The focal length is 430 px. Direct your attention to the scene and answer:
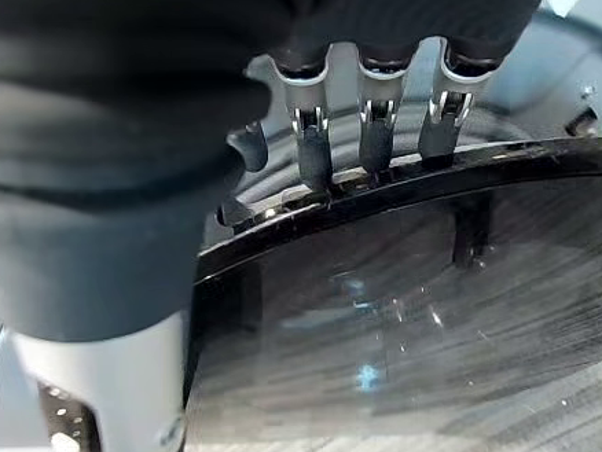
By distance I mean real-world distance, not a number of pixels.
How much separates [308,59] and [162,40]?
6.6 cm

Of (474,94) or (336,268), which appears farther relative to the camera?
(336,268)

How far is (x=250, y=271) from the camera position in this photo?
0.192m

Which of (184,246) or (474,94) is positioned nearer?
(184,246)

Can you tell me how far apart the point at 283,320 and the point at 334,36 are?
16.7 centimetres

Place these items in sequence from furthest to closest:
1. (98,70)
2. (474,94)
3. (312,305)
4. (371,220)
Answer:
(312,305) → (371,220) → (474,94) → (98,70)

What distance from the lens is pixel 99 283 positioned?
0.221 ft

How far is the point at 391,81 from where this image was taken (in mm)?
141

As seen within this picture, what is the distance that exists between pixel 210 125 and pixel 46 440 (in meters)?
0.427

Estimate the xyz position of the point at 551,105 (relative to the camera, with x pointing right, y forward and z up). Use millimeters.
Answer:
(140, 242, 67)

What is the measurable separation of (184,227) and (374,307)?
188mm

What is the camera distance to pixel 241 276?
194 millimetres

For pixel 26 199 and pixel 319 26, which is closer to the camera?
pixel 26 199

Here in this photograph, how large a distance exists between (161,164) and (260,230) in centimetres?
11.5

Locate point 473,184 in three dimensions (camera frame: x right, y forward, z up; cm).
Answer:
(7.1, 17.6, 1.7)

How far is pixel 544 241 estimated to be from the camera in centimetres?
21.9

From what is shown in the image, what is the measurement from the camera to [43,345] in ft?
0.238

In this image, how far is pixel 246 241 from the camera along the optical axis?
6.96 inches

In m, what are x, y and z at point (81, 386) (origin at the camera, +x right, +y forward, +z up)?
(-0.038, 0.077, -0.028)

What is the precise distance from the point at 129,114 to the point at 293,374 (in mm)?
266

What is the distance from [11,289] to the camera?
2.64 inches

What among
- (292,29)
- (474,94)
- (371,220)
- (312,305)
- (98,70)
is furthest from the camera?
(312,305)

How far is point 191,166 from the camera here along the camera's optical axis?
0.221 feet
